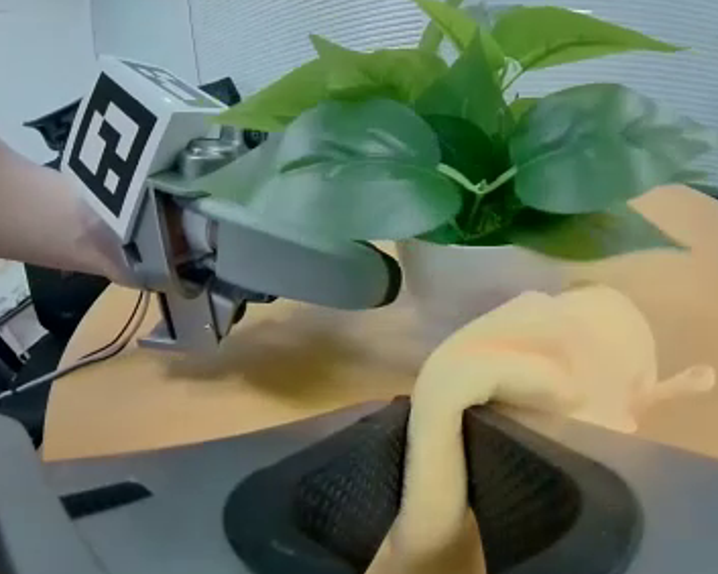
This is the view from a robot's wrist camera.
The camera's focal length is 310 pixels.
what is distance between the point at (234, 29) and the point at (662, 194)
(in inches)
60.3

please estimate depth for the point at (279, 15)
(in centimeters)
90.7

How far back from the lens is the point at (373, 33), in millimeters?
822

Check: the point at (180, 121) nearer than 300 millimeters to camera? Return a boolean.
true

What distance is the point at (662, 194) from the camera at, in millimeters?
349

